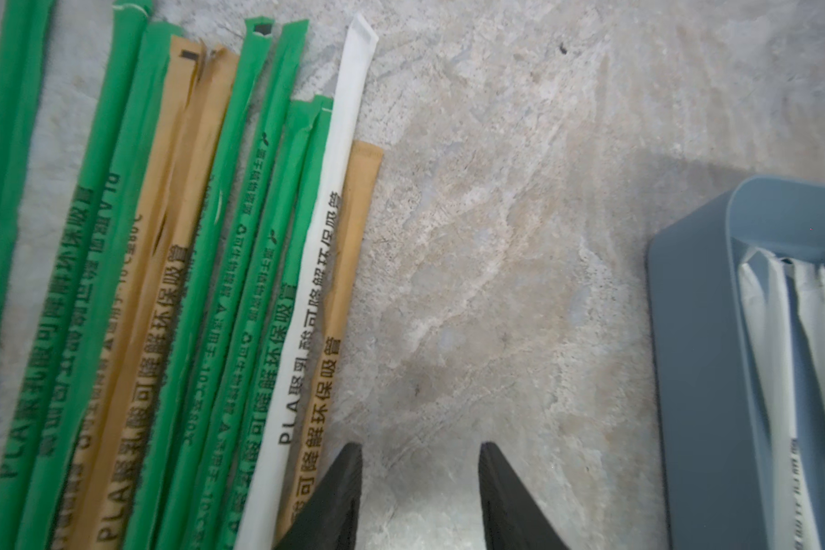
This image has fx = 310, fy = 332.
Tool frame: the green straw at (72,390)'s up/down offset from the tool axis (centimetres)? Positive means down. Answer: -1.2
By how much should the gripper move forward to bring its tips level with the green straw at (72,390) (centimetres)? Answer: 1.2
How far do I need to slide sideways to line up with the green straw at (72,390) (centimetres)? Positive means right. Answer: -11.5
